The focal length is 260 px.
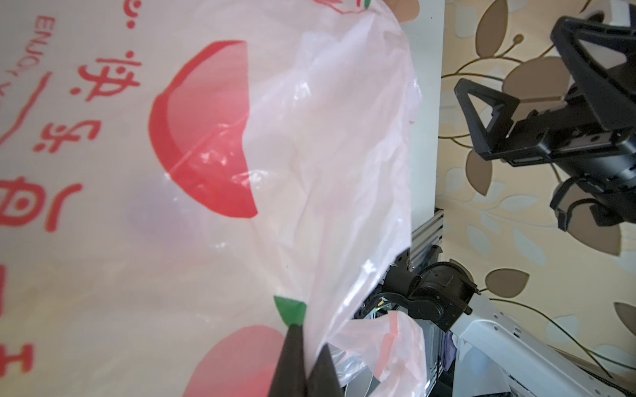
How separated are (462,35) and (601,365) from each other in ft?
2.419

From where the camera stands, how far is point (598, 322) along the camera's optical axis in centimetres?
56.6

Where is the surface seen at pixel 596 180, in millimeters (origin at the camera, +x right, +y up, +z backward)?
(267, 16, -265)

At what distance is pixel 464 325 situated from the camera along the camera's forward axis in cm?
40.1

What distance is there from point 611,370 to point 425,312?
0.478 meters

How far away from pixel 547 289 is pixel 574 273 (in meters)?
0.062

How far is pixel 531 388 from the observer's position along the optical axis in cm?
36.9

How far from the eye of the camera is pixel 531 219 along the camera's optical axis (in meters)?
0.612

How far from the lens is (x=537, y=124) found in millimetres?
283

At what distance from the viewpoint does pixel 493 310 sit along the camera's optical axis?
399 millimetres

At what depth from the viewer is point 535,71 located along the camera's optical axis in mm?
560

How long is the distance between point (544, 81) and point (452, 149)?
0.682 ft

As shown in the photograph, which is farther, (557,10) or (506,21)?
(506,21)

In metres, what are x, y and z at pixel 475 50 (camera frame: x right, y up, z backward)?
(0.363, 0.320, -0.624)

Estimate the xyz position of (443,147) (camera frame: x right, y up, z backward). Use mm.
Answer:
(330, 126, -708)

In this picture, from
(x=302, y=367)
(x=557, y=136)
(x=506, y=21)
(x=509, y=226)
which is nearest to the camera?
(x=302, y=367)

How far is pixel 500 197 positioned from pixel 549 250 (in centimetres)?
14.1

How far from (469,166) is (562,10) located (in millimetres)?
315

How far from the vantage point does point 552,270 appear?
605 mm

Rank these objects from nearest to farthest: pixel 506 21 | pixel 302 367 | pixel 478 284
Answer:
pixel 302 367
pixel 506 21
pixel 478 284

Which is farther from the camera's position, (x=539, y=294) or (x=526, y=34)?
(x=539, y=294)

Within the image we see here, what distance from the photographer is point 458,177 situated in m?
0.699

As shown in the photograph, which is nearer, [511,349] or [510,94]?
[511,349]
